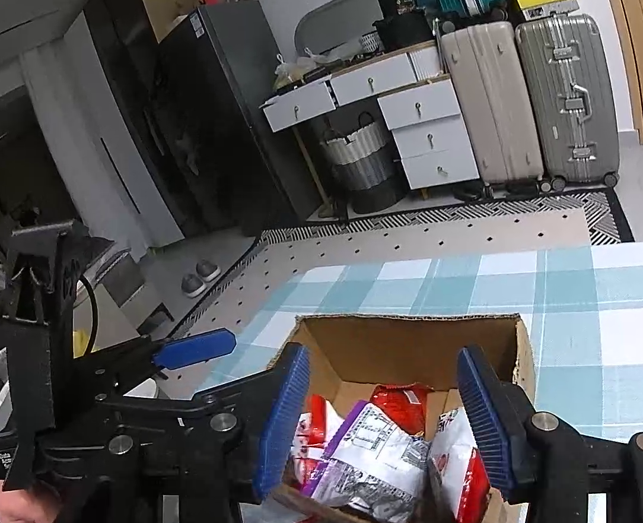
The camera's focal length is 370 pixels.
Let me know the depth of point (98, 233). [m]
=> 3.24
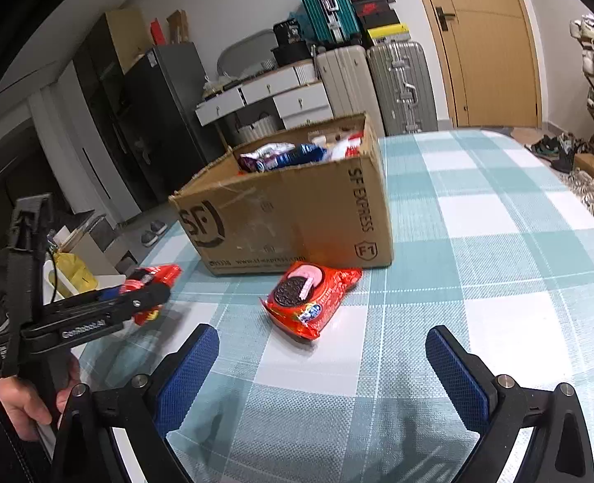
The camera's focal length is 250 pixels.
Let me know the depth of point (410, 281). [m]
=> 0.20
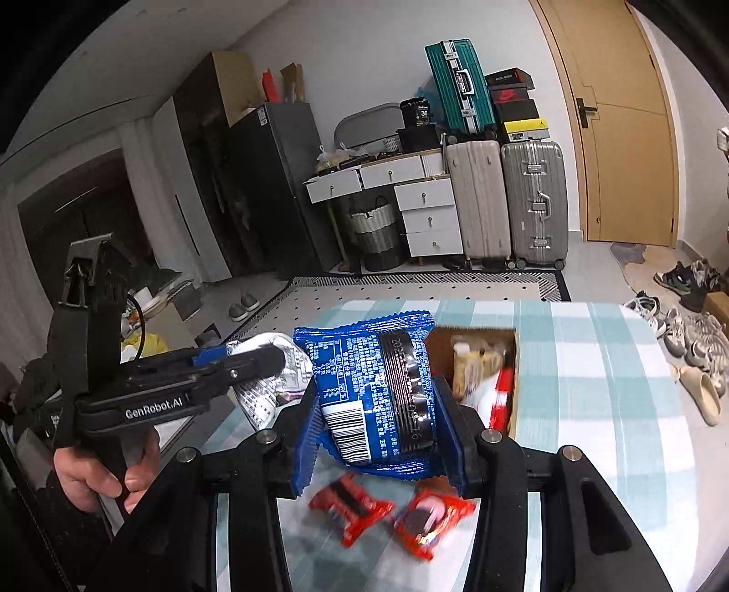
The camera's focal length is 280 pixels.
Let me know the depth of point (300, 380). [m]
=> 0.20
